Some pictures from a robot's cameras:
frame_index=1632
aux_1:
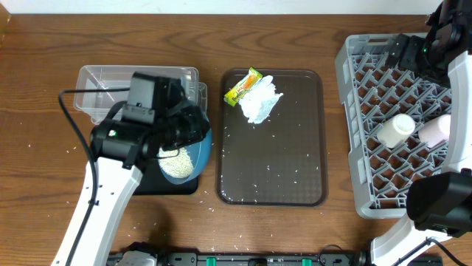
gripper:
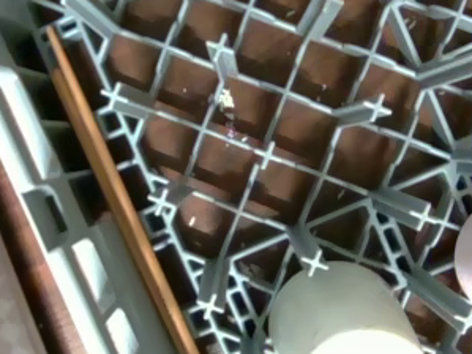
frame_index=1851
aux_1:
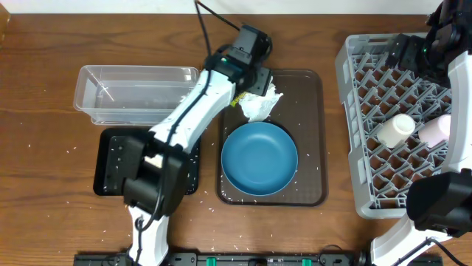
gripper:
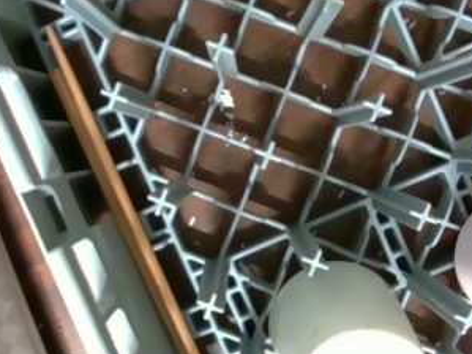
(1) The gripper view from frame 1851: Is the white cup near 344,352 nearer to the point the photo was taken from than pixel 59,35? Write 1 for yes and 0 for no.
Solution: 1
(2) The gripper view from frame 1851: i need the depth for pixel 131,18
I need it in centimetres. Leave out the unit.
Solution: 32
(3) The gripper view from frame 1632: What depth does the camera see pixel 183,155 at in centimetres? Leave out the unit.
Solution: 32
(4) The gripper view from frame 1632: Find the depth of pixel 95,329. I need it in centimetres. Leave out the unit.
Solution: 23
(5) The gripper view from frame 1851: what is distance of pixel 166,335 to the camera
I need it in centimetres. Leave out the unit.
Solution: 31
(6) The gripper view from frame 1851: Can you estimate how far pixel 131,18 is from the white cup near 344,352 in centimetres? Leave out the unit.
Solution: 23
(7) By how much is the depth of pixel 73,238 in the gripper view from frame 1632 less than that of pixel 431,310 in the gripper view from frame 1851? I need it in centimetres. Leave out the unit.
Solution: 7
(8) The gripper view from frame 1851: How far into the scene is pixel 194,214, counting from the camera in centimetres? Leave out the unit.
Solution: 32
